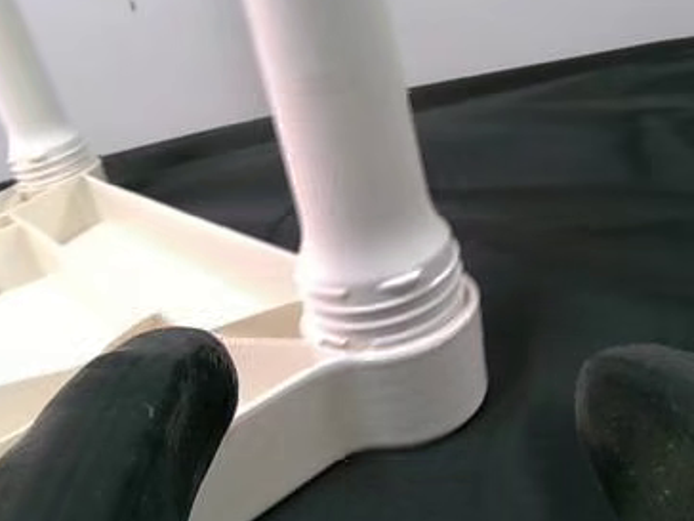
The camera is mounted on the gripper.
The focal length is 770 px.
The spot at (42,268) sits 404 millimeters from the camera.
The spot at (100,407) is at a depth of 71 millimeters.
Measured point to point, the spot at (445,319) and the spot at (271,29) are 89 millimeters apart.
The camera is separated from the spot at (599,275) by 282 millimeters.
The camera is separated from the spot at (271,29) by 187 millimeters.
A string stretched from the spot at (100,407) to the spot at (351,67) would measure 134 millimeters.
